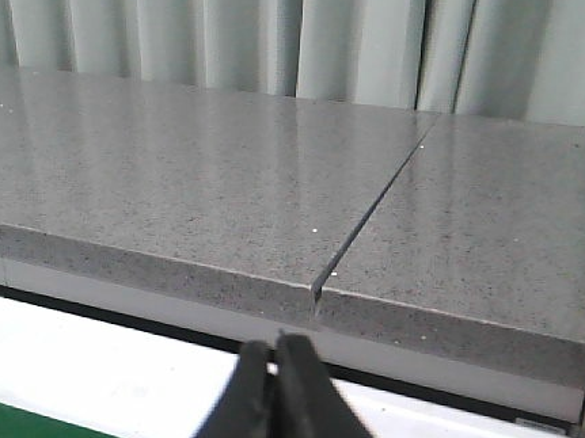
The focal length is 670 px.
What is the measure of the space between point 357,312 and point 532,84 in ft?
2.283

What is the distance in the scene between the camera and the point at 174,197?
753 mm

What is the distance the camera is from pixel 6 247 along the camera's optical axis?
69.7 centimetres

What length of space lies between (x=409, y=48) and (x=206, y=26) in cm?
37.9

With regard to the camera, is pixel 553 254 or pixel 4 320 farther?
pixel 4 320

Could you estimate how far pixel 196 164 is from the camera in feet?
2.803

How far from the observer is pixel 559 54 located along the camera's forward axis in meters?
1.068

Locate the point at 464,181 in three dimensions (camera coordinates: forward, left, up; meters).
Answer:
(0.820, -0.209, 0.046)

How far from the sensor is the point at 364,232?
0.678 m

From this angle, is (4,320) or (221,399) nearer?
(221,399)

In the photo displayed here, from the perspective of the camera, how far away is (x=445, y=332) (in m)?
0.550

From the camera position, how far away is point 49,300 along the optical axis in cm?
71.9

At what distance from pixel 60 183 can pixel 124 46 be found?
2.131 feet

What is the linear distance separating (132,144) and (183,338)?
0.362 metres

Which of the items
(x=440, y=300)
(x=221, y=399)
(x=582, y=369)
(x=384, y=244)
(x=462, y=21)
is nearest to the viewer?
(x=221, y=399)

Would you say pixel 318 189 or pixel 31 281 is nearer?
pixel 31 281

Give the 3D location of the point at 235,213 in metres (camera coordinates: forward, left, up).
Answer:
(0.713, 0.061, 0.006)

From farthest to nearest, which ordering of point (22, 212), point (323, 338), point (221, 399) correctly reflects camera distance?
point (22, 212), point (323, 338), point (221, 399)

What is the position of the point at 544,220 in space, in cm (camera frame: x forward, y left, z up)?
(71.8, -26.6, -0.1)

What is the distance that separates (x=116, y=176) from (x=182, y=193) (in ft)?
0.341

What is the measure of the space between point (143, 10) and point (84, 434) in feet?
3.228

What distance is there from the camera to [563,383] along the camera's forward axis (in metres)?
0.532

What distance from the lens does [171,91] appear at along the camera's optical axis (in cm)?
122.3
